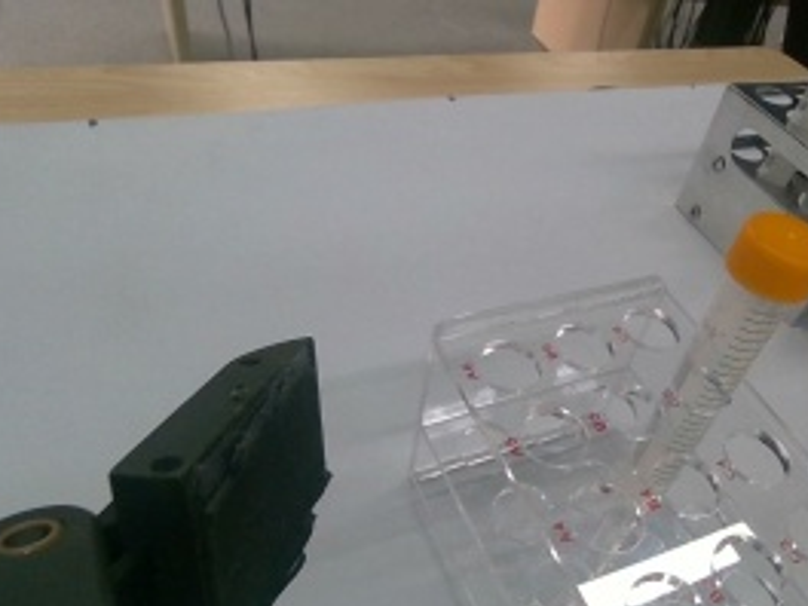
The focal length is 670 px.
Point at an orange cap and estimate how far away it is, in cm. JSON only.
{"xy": [778, 252], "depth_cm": 14.3}
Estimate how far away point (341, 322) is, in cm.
27.3
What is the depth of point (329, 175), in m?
0.339
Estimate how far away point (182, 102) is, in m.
0.396
